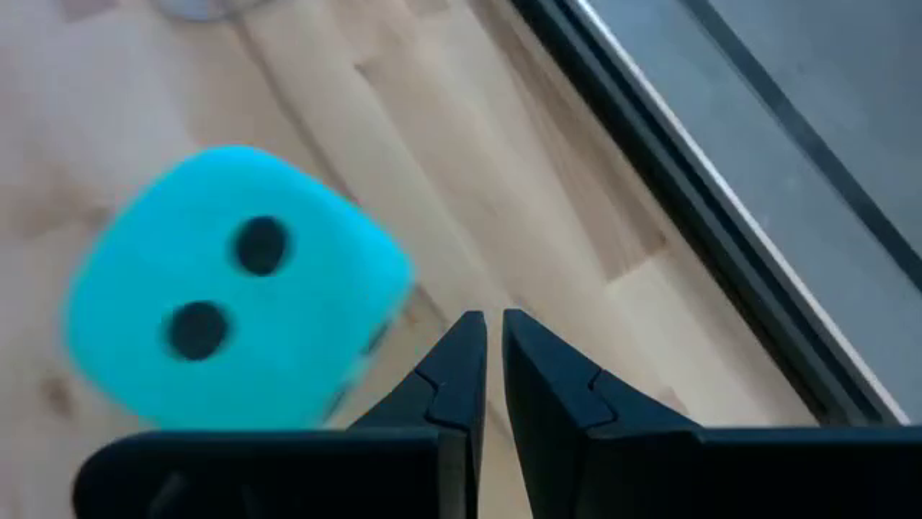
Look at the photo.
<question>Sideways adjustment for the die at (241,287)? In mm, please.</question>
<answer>Left: 71 mm</answer>
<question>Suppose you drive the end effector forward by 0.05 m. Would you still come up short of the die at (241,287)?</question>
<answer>No</answer>
